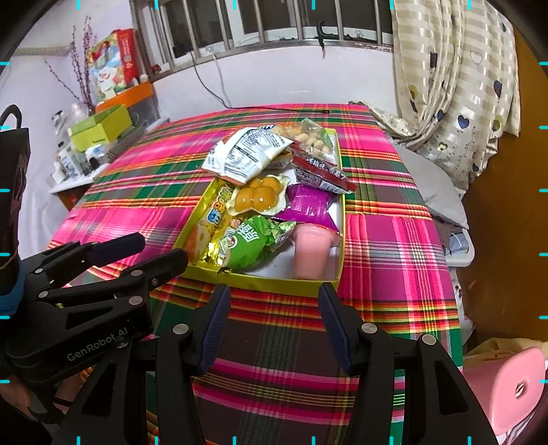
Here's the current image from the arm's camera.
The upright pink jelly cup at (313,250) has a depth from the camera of 0.18 m.
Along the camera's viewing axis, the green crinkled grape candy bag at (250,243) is 0.17 m out.
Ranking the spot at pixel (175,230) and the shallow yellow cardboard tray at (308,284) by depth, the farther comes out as the spot at pixel (175,230).
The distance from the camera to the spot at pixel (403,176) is 0.26 m.
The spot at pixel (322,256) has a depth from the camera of 0.18 m.
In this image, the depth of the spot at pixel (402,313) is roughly 0.15 m.
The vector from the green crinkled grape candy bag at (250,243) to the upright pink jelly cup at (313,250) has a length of 0.05 m.
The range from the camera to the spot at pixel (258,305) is 0.17 m.
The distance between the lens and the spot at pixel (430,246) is 0.18 m.
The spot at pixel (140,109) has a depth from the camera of 0.67 m.
